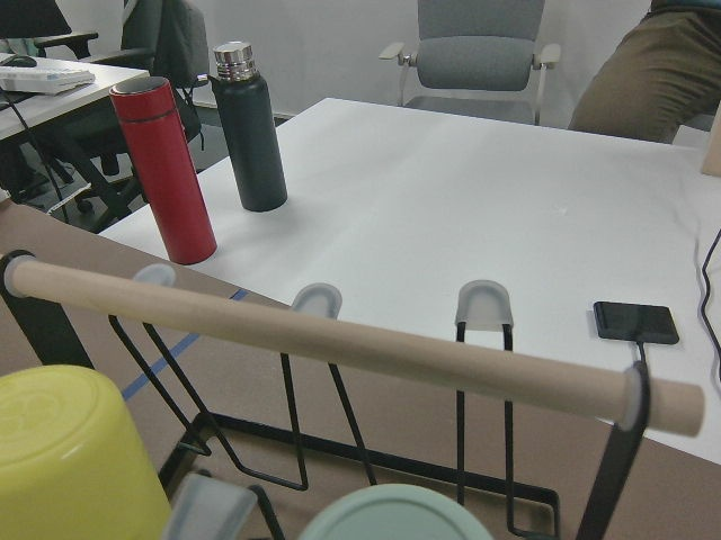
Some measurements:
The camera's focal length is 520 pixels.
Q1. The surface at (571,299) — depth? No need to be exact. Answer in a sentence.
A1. Relative to the camera, the surface at (571,299) sits at a depth of 58 centimeters.

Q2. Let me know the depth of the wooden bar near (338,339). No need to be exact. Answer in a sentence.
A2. The z-distance from the camera to the wooden bar near (338,339) is 16 centimeters.

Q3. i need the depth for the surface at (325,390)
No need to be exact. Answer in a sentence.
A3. Relative to the camera, the surface at (325,390) sits at a depth of 37 centimeters.

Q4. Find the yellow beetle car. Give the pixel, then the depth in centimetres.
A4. I can't tell, because I don't see any yellow beetle car.

